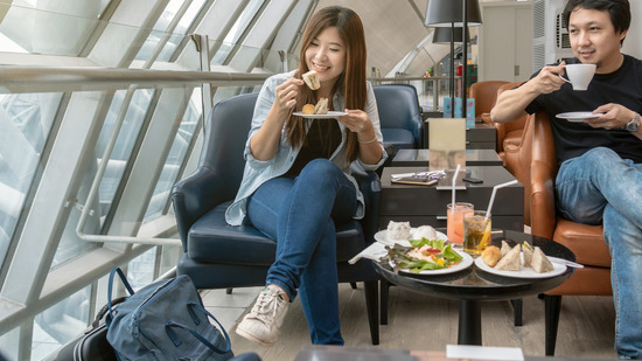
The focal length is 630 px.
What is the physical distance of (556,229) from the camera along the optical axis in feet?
7.15

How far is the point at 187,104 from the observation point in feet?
10.6

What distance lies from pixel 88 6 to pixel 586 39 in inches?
112

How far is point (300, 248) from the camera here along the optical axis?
6.22 ft

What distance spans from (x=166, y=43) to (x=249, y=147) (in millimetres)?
974

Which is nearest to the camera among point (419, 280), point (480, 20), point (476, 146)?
point (419, 280)

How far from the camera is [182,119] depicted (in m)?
3.21

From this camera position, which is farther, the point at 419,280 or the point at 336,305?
the point at 336,305

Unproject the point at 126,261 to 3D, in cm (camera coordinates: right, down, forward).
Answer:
(-86, 36, 285)

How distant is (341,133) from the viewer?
2.43 metres

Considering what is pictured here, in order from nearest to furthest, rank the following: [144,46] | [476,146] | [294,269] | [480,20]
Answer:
[294,269]
[144,46]
[476,146]
[480,20]

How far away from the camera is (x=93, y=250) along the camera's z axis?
103 inches

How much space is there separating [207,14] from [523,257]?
4.60 metres

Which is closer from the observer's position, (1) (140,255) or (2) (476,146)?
(1) (140,255)

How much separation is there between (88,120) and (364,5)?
8.78m

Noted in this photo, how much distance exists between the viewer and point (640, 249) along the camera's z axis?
1.90 m

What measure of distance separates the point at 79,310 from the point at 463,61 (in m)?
2.14

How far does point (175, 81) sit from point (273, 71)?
2.56 metres

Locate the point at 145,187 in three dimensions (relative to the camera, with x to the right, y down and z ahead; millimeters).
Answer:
(-863, 33, 3140)

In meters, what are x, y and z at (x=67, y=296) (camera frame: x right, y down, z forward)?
(-0.94, 0.43, 2.38)

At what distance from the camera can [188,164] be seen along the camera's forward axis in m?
3.43

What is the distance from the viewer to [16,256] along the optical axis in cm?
216

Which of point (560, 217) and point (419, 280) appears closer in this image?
point (419, 280)
